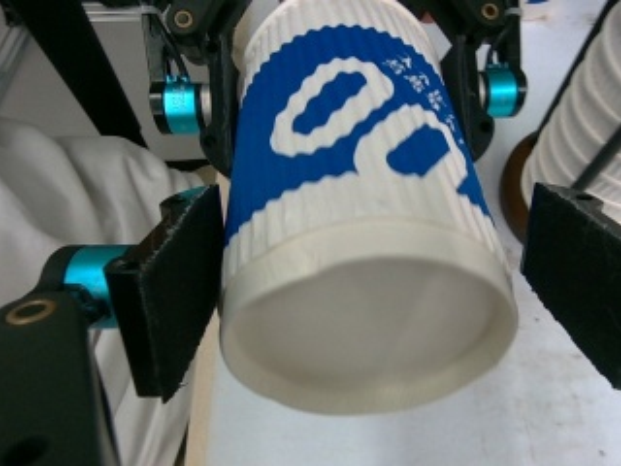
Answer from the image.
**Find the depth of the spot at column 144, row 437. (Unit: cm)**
27.3 cm

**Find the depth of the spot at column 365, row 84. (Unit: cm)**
10.2 cm

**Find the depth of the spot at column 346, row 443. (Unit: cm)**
21.3 cm

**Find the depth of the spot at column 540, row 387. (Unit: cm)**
21.2 cm

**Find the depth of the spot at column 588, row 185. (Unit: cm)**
18.4 cm

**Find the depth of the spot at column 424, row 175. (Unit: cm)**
8.8 cm

